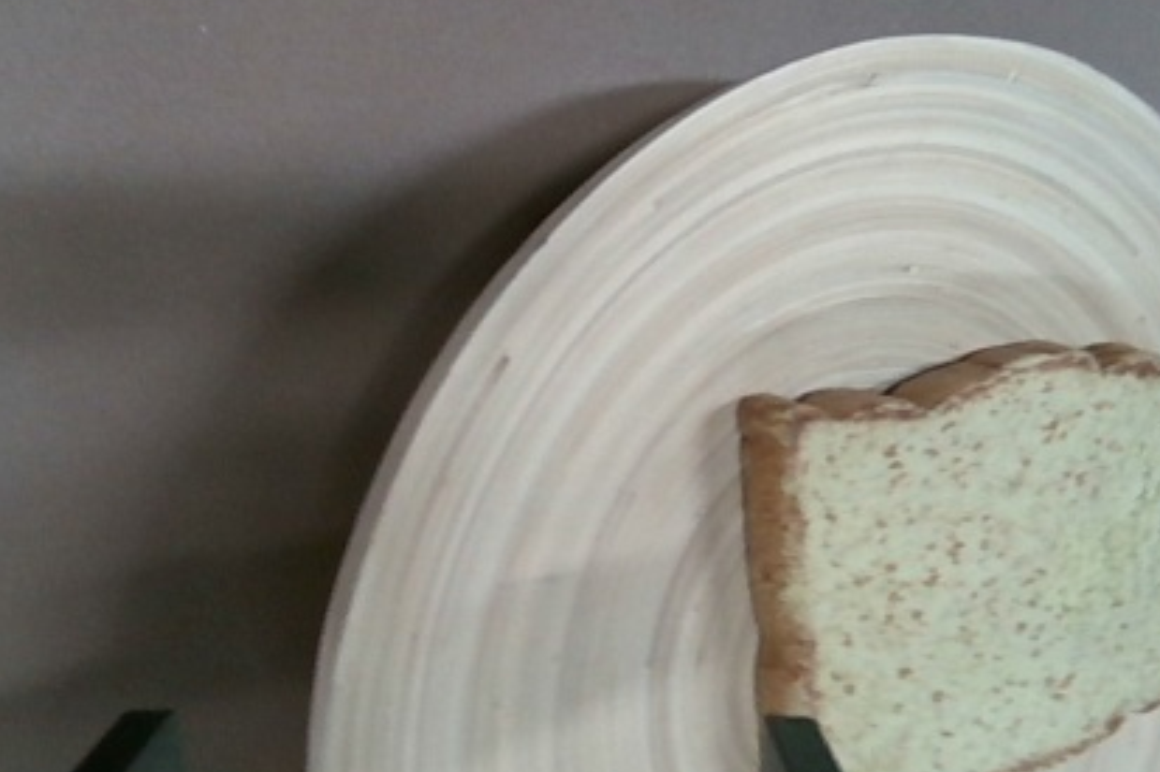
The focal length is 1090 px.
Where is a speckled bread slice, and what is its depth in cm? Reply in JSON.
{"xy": [987, 546], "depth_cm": 26.8}
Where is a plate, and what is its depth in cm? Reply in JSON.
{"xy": [886, 209], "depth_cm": 25.3}
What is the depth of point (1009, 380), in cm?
26.7
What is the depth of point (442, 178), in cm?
23.5
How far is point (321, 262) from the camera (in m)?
0.225
